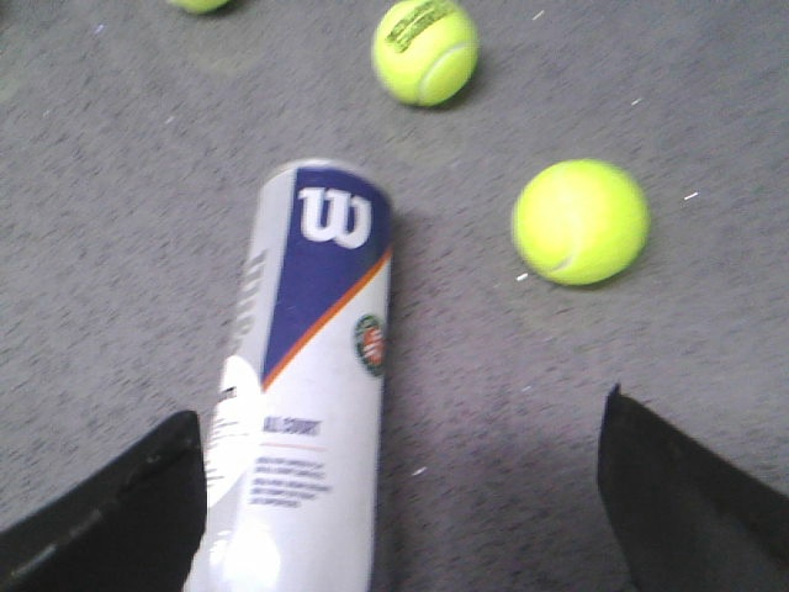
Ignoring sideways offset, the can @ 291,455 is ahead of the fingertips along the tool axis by 10cm.
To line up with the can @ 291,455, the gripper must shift left.
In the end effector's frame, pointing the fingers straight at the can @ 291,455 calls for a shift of 4cm left and 8cm down.
